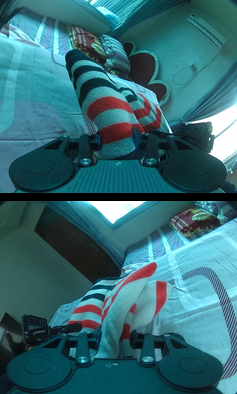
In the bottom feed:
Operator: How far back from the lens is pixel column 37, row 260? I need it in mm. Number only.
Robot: 1645
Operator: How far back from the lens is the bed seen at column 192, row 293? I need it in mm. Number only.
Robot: 210
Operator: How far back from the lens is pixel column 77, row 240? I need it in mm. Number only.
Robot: 1729
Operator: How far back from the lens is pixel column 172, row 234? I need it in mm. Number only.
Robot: 973
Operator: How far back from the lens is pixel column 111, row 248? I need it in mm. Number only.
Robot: 1661
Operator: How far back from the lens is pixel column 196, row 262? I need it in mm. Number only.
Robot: 239
